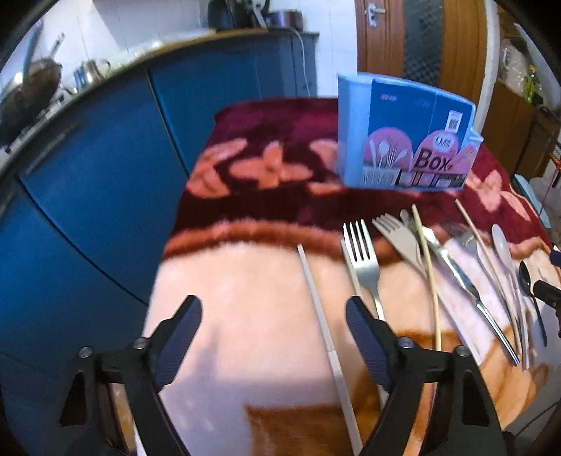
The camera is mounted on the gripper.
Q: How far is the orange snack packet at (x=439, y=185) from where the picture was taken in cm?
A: This photo doesn't show any orange snack packet.
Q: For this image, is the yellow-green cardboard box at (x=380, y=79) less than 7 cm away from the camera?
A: The camera can't see the yellow-green cardboard box from here.
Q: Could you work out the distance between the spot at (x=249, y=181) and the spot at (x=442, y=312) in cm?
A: 25.0 cm
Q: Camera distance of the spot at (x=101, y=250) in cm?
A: 40.9 cm
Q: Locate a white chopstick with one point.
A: (x=323, y=326)
